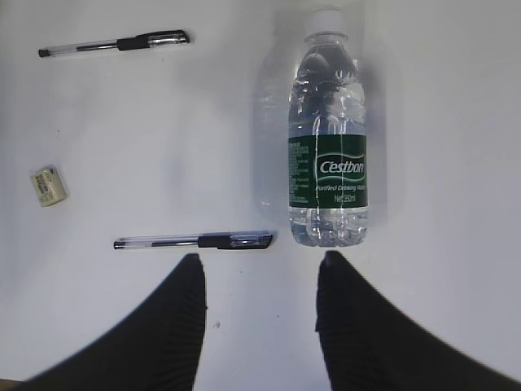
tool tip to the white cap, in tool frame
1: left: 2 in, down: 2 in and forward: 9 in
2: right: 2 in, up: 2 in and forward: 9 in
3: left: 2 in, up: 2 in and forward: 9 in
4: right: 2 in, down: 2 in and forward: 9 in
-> 2
